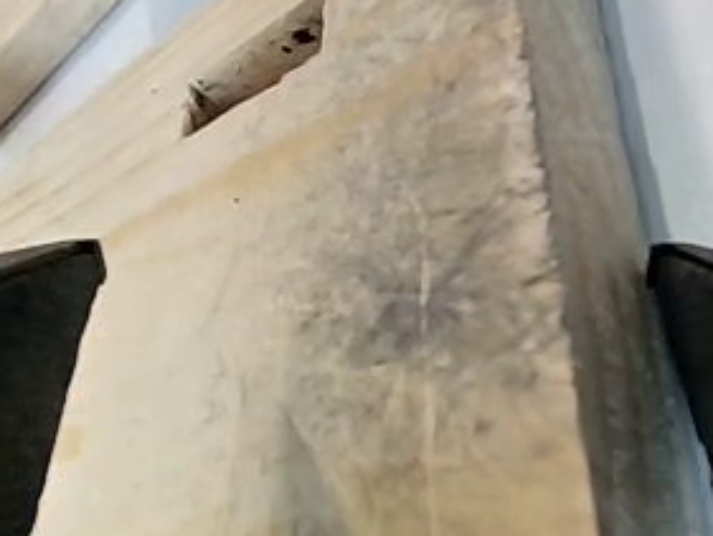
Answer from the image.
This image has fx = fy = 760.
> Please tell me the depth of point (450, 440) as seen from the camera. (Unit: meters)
0.081
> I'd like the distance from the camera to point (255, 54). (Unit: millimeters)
137
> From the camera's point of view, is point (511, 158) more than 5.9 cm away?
Yes
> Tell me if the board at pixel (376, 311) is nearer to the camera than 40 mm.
No
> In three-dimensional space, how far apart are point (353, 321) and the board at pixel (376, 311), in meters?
0.004
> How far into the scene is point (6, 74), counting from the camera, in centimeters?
27.5
